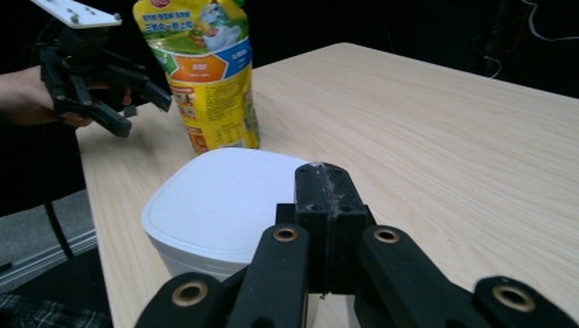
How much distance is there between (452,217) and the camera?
0.876 ft

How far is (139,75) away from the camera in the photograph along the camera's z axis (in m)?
0.391

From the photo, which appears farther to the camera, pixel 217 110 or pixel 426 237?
pixel 217 110

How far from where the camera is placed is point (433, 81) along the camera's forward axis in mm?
502

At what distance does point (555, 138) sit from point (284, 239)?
421mm

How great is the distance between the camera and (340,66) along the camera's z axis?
60.0cm

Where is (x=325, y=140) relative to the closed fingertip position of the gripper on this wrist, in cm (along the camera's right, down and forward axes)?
(3.9, -3.8, 27.5)

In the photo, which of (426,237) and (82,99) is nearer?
(426,237)

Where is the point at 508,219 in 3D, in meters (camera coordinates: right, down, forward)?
(0.194, 0.049, 0.261)

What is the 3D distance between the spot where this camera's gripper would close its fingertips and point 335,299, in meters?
0.143

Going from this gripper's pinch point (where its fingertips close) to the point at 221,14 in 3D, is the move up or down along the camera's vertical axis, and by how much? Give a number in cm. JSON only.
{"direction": "up", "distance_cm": 15.2}

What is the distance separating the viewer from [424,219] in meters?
0.269

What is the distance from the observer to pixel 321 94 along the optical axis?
0.499 meters

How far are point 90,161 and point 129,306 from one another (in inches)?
9.89

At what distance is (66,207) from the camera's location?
1.308 m

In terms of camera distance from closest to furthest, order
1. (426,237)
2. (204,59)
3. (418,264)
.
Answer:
(418,264), (426,237), (204,59)

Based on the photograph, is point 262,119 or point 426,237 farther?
point 262,119

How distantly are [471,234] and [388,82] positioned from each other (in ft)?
1.089

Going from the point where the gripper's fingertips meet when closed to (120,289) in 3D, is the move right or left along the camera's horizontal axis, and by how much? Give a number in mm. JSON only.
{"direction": "left", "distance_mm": 145}

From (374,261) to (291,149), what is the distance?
316 mm

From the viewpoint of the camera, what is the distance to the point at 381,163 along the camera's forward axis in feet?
1.112

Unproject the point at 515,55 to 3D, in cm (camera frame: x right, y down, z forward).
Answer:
(102.4, -49.1, 133.2)

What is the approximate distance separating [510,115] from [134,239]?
48.0 centimetres

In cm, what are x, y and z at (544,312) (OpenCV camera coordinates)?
(4.3, 2.5, 5.0)

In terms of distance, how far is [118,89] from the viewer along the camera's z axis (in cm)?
38.5

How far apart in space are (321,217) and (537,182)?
321 mm

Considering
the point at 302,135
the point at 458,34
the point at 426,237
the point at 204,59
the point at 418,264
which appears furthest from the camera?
the point at 458,34
